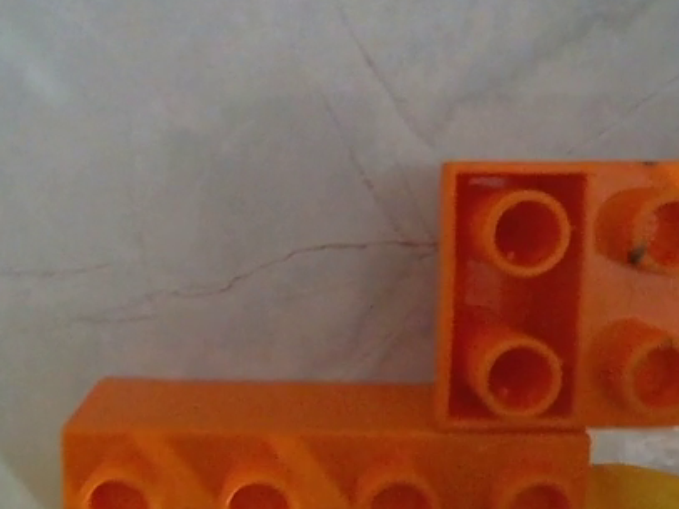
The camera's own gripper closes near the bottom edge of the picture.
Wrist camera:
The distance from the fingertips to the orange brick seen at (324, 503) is 2 centimeters.
